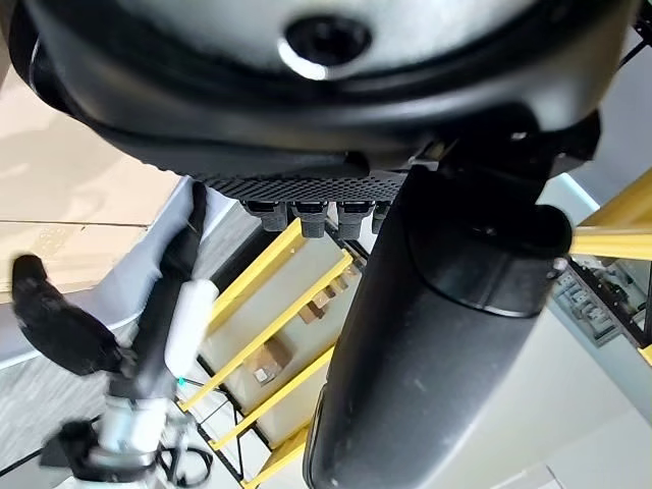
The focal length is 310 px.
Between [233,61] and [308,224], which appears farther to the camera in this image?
[308,224]

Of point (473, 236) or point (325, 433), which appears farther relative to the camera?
point (325, 433)

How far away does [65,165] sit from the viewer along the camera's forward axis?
0.354 metres

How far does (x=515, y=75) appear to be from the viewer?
0.160ft

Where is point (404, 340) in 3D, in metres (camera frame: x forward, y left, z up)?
(0.074, -0.015, -0.020)

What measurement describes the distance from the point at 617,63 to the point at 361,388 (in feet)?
0.282

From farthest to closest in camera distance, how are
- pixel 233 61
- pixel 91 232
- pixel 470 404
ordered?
pixel 91 232
pixel 470 404
pixel 233 61

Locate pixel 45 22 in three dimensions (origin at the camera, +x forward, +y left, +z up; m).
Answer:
(0.053, 0.052, 0.042)

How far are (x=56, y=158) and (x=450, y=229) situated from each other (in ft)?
1.470

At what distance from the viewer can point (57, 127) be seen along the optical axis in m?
0.314

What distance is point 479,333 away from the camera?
0.228 feet

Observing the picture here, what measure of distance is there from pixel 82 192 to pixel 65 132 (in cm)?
9.8

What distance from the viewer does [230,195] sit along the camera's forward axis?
0.113m

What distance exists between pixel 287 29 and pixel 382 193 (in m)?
0.064

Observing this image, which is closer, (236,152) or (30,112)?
(236,152)

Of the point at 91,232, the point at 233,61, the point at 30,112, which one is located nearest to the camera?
the point at 233,61

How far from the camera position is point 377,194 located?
109 millimetres

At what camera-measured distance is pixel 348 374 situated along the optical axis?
0.087m

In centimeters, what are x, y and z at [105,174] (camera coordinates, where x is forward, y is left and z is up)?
(40.2, 30.7, 10.8)

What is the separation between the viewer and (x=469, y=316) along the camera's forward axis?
0.068m

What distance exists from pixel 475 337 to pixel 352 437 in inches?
1.88

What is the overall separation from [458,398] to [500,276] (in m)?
0.036

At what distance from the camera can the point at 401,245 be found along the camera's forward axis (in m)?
0.070
